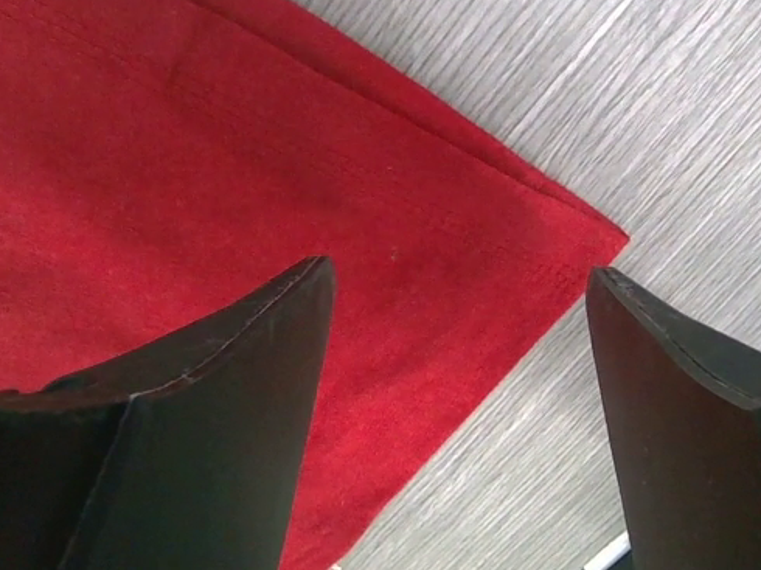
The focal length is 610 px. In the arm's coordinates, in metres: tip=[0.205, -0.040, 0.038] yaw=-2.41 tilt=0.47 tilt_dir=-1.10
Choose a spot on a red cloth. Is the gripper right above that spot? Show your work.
Red cloth: at (180, 137)
Spot straight below the gripper: (446, 231)
Offset right in the image ≈ -0.067 m
Offset up in the image ≈ 0.030 m
Image right, in the arm's axes = (cos(yaw), sin(yaw)) = (cos(-2.41), sin(-2.41)) = (-0.744, -0.668)
Image up, in the arm's axes = (-sin(yaw), cos(yaw)) = (0.668, -0.744)
Move = offset right × image right + offset up × image up = -0.067 × (-0.744, -0.668) + 0.030 × (0.668, -0.744) = (0.070, 0.022) m
New position = tip + move = (0.205, -0.040) + (0.070, 0.022) = (0.275, -0.018) m
Length of the move = √(0.070² + 0.022²) = 0.073 m
Lined up (within 0.02 m)? 0.073 ≥ 0.02, so no
